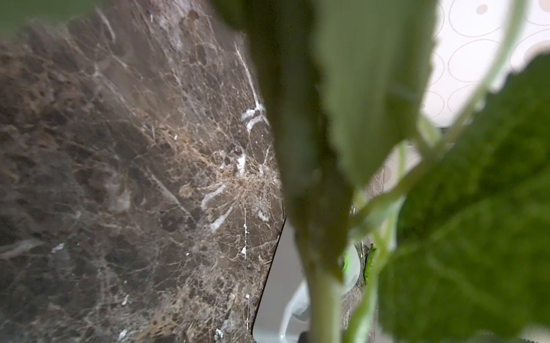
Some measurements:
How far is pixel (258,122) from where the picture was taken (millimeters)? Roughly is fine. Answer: 239
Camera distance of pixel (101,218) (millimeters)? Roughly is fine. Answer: 137
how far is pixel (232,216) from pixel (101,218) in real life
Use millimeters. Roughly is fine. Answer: 85
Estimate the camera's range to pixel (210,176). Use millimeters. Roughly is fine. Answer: 192
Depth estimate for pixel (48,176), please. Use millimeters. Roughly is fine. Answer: 122
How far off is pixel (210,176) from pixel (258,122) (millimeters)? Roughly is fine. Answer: 67
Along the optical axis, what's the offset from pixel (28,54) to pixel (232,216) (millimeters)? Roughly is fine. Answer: 90
